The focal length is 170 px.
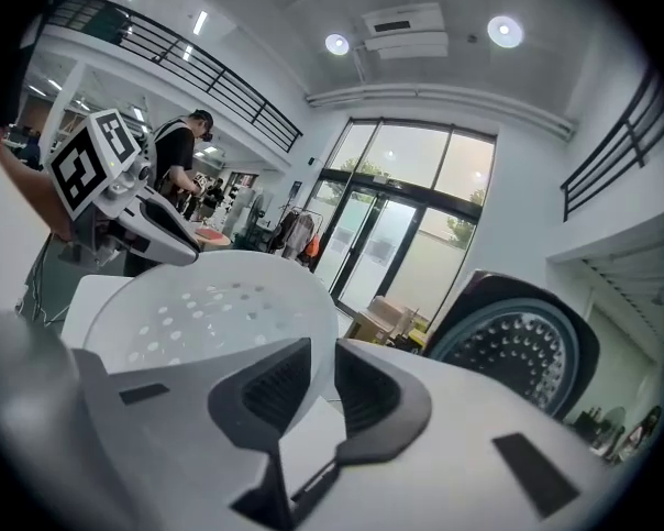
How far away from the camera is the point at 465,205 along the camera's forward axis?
2.219m

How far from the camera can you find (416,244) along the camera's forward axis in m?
2.654

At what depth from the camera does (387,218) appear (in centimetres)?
295.7

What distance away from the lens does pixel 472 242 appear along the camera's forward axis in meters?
2.090

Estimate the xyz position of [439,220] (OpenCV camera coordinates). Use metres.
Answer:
(1.820, -0.750, 2.498)

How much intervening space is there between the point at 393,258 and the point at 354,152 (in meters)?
2.714

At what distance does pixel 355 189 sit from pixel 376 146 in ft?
3.878

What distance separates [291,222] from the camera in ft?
10.865

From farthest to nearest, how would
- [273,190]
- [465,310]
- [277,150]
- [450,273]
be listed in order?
[273,190]
[277,150]
[450,273]
[465,310]

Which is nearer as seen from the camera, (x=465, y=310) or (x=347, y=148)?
(x=465, y=310)

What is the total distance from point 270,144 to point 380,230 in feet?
11.138

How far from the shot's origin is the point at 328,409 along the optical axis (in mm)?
375

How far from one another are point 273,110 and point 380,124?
9.016 ft

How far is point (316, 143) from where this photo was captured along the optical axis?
3.689 metres

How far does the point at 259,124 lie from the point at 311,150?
1497 millimetres

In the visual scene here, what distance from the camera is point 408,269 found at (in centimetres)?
267.3

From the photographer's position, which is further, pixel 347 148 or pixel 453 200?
pixel 347 148

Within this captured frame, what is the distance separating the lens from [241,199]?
168.82 inches

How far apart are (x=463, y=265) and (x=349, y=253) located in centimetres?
198.9

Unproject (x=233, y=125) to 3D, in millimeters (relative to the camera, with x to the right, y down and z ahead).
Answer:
(-2135, -3051, 2618)

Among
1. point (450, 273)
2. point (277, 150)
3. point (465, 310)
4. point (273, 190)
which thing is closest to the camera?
point (465, 310)

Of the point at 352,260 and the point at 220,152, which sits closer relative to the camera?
the point at 352,260

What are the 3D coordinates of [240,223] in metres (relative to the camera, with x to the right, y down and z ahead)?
(-2.500, -1.132, 4.089)
